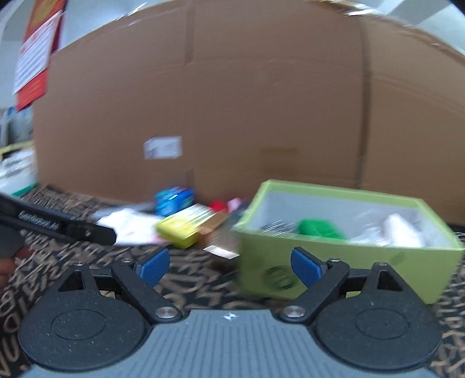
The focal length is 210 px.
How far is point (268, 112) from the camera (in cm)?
36.6
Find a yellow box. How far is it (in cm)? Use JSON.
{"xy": [180, 230], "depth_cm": 31.8}
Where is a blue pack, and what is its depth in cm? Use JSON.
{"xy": [173, 201], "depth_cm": 40.0}
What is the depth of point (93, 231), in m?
0.15
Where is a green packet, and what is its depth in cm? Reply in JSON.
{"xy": [320, 228], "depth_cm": 26.9}
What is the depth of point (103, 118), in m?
0.43
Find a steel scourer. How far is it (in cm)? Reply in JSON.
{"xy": [276, 227], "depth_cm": 34.8}
